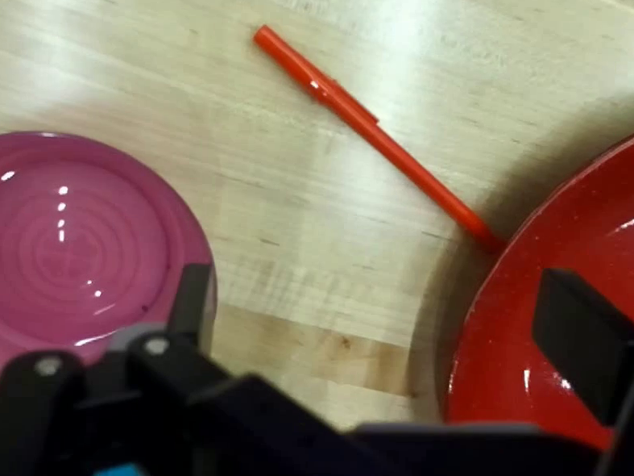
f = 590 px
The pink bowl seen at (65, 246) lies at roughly 0.240 m from the camera.
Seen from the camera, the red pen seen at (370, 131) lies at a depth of 0.251 m.
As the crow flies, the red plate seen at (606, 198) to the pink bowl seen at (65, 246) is 0.234 m.
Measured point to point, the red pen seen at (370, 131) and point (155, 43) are 0.095 m apart.
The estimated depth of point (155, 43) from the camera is 0.229 m.
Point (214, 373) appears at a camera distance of 0.103 m.
